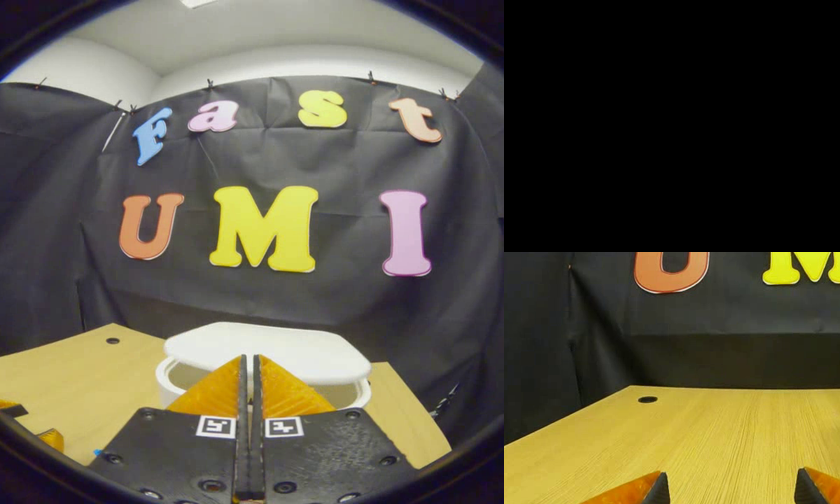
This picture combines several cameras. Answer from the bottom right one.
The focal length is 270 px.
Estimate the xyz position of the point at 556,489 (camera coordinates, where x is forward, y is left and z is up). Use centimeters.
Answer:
(31.7, 16.7, -17.2)

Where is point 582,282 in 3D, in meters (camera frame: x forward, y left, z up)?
(0.862, 0.334, 0.366)

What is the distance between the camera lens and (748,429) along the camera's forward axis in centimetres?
46.7

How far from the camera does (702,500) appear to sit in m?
0.289

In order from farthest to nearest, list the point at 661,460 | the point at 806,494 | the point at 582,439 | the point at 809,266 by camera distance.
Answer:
the point at 809,266 → the point at 582,439 → the point at 661,460 → the point at 806,494

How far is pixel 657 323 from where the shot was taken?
806mm

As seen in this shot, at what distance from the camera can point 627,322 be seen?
0.844 metres

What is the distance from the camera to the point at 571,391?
3.064 ft

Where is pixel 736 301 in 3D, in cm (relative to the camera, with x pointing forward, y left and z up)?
(70.6, -17.5, 24.3)

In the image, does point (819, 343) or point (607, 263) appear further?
point (607, 263)

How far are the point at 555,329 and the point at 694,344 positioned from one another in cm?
49.1

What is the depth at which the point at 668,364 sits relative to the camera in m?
0.815

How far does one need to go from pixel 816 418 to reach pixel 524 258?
982 millimetres

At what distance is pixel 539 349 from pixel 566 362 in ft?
0.381

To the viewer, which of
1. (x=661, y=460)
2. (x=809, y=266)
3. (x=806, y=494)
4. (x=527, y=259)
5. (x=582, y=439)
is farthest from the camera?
(x=527, y=259)

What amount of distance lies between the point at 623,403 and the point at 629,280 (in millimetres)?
453

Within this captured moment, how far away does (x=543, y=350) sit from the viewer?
2.727 ft

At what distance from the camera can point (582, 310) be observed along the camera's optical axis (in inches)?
34.92

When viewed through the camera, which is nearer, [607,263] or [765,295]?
[765,295]

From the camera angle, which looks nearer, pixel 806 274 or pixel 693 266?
pixel 806 274

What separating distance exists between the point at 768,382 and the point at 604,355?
1.784 feet

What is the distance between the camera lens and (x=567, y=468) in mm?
375

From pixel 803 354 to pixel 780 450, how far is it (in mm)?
381
